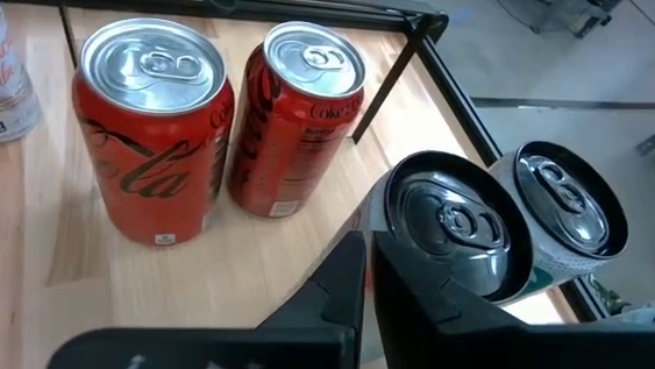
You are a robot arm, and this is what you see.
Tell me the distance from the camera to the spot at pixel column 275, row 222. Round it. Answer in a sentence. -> The camera is separated from the spot at pixel column 275, row 222 by 27 cm.
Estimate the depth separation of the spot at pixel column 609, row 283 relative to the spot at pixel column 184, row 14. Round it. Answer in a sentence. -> The camera's distance to the spot at pixel column 609, row 283 is greater than its distance to the spot at pixel column 184, row 14 by 119 cm.
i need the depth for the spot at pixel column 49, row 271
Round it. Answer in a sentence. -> The range from the camera to the spot at pixel column 49, row 271 is 25 cm.
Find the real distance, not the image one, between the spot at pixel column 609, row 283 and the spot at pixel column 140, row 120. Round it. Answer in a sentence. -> The estimated distance from the spot at pixel column 140, row 120 to the spot at pixel column 609, row 283 is 202 cm.
